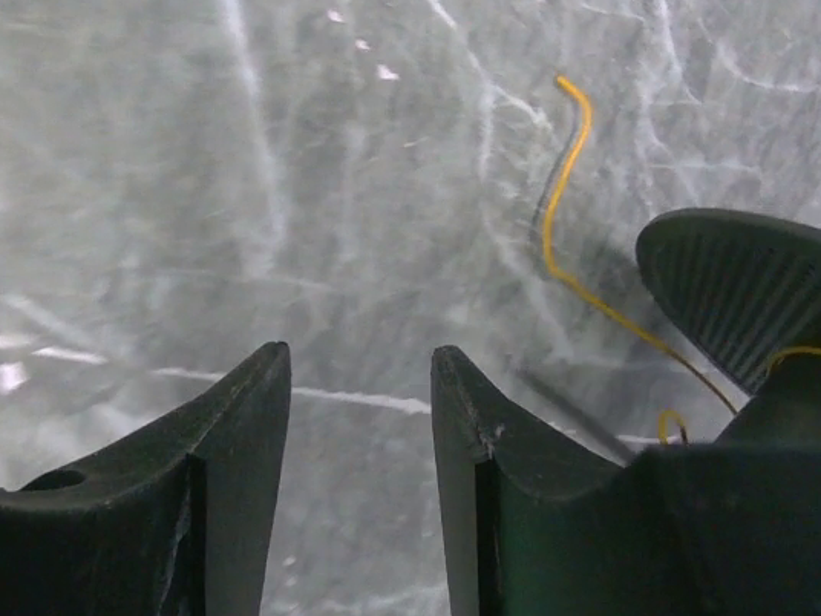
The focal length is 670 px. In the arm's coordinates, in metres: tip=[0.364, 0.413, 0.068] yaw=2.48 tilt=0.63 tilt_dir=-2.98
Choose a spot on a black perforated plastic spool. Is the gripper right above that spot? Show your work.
Black perforated plastic spool: pixel (763, 285)
Going straight down, the gripper lands at: (282, 270)
Error right in the picture ≈ 0.124 m
Error up in the picture ≈ -0.003 m
Picture right, in the arm's axes = (cos(yaw), sin(yaw)) = (cos(2.48), sin(2.48)) = (-0.789, 0.614)
Picture up, in the arm's axes = (-sin(yaw), cos(yaw)) = (-0.614, -0.789)
Move = error right × picture right + error up × picture up = 0.124 × (-0.789, 0.614) + (-0.003) × (-0.614, -0.789) = (-0.096, 0.079) m
Goal = tip + move = (0.364, 0.413) + (-0.096, 0.079) = (0.268, 0.492) m
Length of the move = √((-0.096)² + 0.079²) = 0.124 m
Lined up (within 0.02 m)? 0.124 ≥ 0.02, so no
